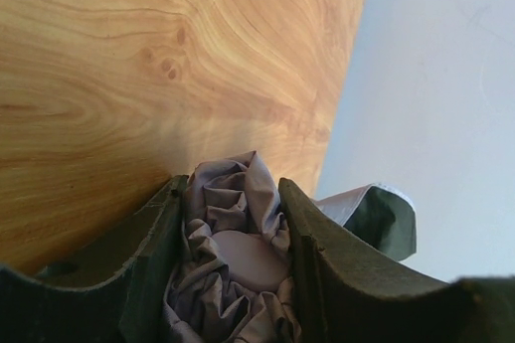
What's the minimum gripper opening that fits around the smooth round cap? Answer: About 13 mm, judging by the image.
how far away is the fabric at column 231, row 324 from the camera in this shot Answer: The camera is 103 mm from the fabric at column 231, row 324.
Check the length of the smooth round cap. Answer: I'd say 22 mm.
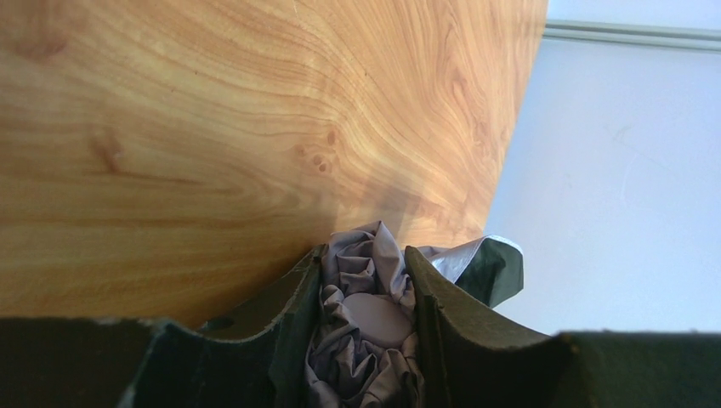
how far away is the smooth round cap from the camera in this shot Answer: The camera is 110 mm from the smooth round cap.
